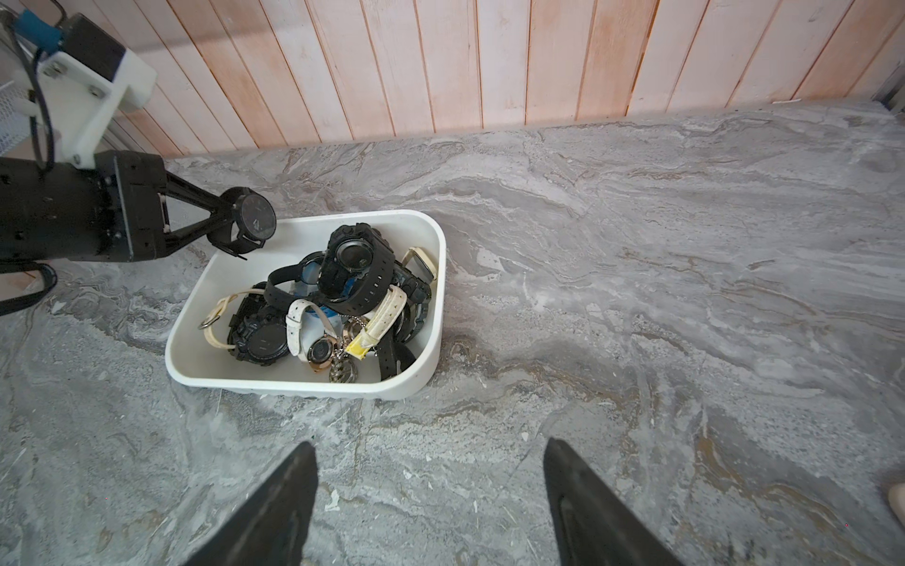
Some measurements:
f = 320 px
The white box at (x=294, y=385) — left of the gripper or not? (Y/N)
Y
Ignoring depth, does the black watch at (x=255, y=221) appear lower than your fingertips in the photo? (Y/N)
N.
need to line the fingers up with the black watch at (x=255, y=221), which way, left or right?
Left.
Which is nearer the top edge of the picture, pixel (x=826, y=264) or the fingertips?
Pixel (x=826, y=264) is closer to the top edge than the fingertips.
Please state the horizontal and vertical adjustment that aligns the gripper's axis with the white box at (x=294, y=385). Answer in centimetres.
It's 10.4 centimetres left and 8.1 centimetres down.
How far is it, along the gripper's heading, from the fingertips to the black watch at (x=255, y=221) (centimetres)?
Approximately 19.9 centimetres.
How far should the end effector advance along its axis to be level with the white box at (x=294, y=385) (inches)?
It's 4.4 inches.
